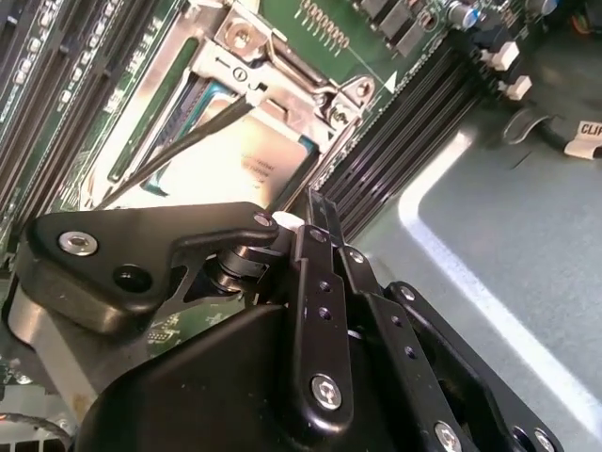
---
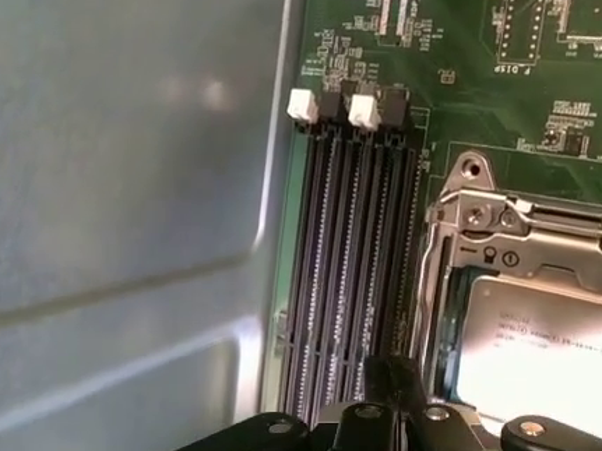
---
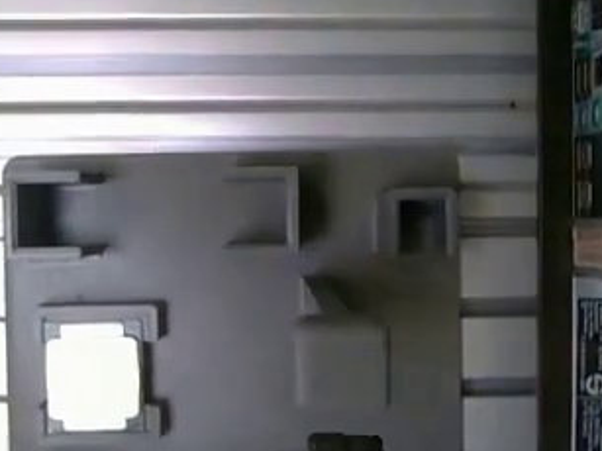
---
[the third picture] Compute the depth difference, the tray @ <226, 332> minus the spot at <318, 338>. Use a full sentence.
The depth gap between the spot at <318, 338> and the farther tray @ <226, 332> is 13.7cm.

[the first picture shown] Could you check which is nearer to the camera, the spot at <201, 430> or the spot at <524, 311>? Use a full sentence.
Of the two, the spot at <201, 430> and the spot at <524, 311>, the one nearest the camera is the spot at <201, 430>.

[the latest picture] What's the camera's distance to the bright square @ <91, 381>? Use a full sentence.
Seen from the camera, the bright square @ <91, 381> lies at a depth of 35.5cm.

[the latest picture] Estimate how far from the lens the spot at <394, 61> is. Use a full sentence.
The estimated depth of the spot at <394, 61> from the camera is 37.8cm.

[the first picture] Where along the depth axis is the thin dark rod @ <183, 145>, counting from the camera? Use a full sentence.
The range from the camera to the thin dark rod @ <183, 145> is 11.7cm.

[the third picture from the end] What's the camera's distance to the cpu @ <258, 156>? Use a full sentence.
Seen from the camera, the cpu @ <258, 156> lies at a depth of 13.0cm.

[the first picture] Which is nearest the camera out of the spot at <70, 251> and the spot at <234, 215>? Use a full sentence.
Looking at the spot at <70, 251> and the spot at <234, 215>, the camera sits closer to the spot at <70, 251>.

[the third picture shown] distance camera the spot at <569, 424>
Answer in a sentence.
The distance between the camera and the spot at <569, 424> comes out to 36.7cm.

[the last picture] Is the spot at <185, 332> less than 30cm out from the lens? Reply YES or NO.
NO

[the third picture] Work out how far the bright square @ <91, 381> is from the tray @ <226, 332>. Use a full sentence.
The 3D distance between the bright square @ <91, 381> and the tray @ <226, 332> comes to 6.6cm.

